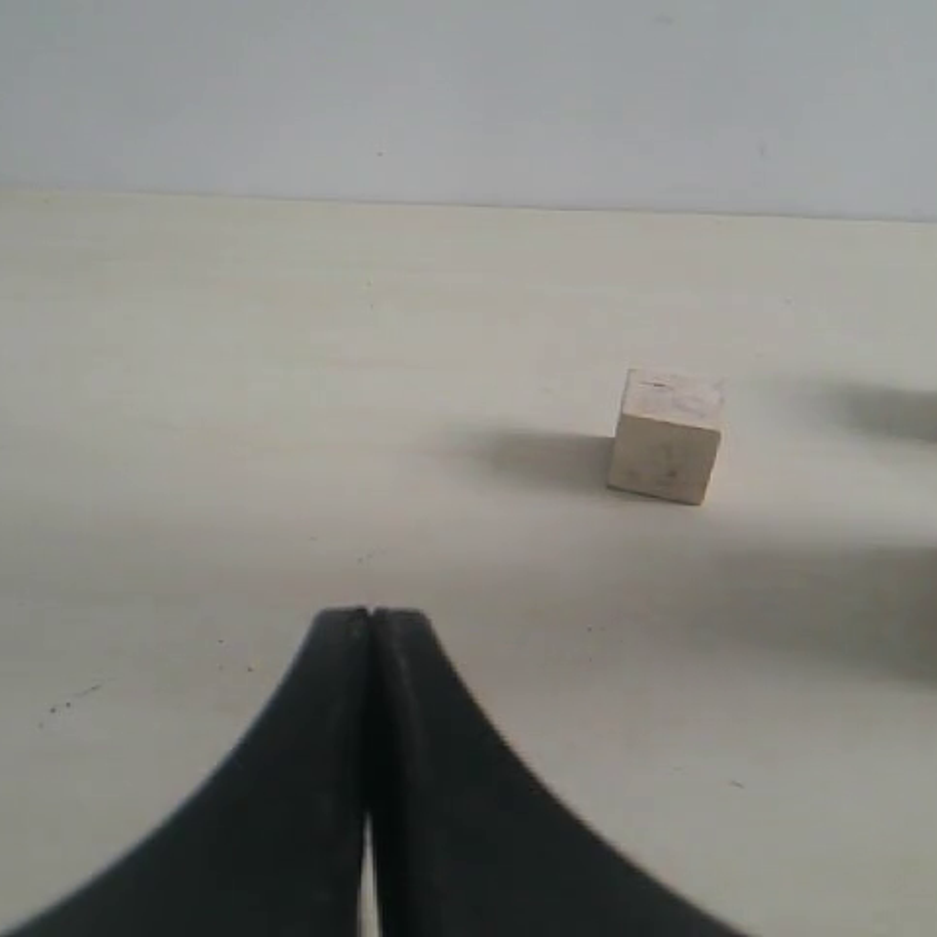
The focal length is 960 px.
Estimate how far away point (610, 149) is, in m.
0.640
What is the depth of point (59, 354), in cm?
49.8
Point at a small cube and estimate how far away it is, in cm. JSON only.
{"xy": [666, 448], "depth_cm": 39.8}
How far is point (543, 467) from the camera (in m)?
0.428
